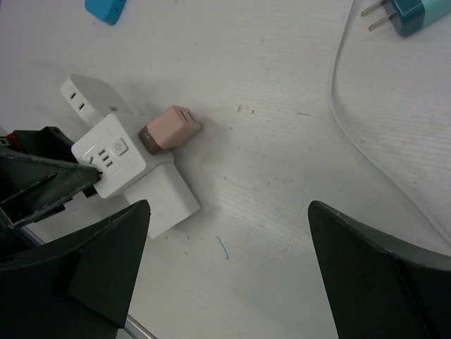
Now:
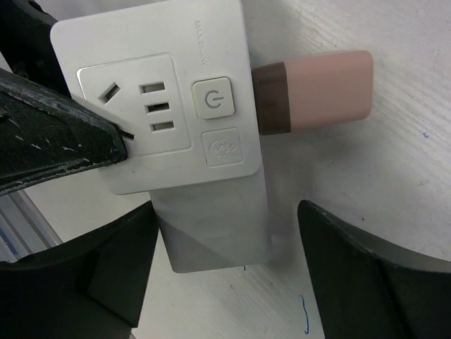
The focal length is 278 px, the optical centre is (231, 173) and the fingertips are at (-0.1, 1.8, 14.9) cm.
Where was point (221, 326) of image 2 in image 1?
[189, 284]
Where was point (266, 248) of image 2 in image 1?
[186, 207]
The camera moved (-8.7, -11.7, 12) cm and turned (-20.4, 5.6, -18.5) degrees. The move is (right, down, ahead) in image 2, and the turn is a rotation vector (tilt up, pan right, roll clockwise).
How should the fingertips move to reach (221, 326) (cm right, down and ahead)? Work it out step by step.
Same point in image 1: (189, 284)
Lens distortion: small
Corrected for the turn = (189, 284) rotated by (20.4, -5.6, 18.5) degrees = (148, 160)
Disparity in y = 160 - 326 = -166 px
Pixels from centre = 160 - 173 = -13 px
Depth = (focal length * move down - pixels from centre * move ahead) / disparity = (278 * (-11.7) - (-13) * 12) / (-166) = (-3252.6 - (-156)) / (-166) = -3096.6 / (-166) = 18.7 cm
Right of the camera = (x - centre x) * depth / focal length = (221 - 231) * 18.7 / 278 = -0.7 cm
Down from the camera = (y - centre y) * depth / focal length = (326 - 173) * 18.7 / 278 = 10.3 cm
Offset = (right, down, depth) - fingertips = (-0.7, 10.3, 18.7) - (-0.1, 1.8, 14.9) = (-0.6, 8.5, 3.8) cm
Between the fingers? no
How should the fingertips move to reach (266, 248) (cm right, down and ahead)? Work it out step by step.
Same point in image 1: (186, 207)
Lens distortion: small
Corrected for the turn = (186, 207) rotated by (20.4, -5.6, 18.5) degrees = (163, 86)
Disparity in y = 86 - 248 = -162 px
Pixels from centre = 86 - 173 = -87 px
Depth = (focal length * move down - pixels from centre * move ahead) / disparity = (278 * (-11.7) - (-87) * 12) / (-162) = (-3252.6 - (-1044)) / (-162) = -2208.6 / (-162) = 13.6 cm
Right of the camera = (x - centre x) * depth / focal length = (266 - 231) * 13.6 / 278 = 1.7 cm
Down from the camera = (y - centre y) * depth / focal length = (248 - 173) * 13.6 / 278 = 3.7 cm
Offset = (right, down, depth) - fingertips = (1.7, 3.7, 13.6) - (-0.1, 1.8, 14.9) = (1.8, 1.9, -1.3) cm
Between the fingers? yes
